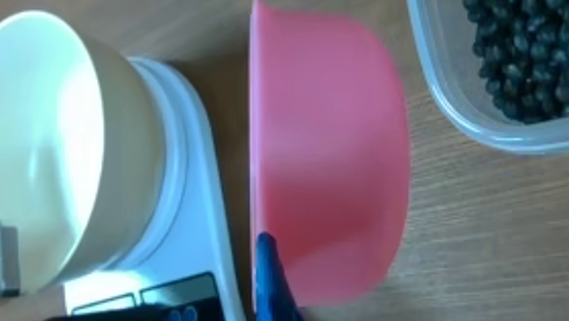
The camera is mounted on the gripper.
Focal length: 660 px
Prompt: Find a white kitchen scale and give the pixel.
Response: (x=192, y=143)

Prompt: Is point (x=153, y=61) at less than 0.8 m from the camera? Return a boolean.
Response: True

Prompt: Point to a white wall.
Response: This image doesn't seem to have a white wall in it.

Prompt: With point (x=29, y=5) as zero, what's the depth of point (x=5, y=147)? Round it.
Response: -0.13 m

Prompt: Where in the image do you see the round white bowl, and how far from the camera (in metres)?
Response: (x=43, y=153), 0.47 m

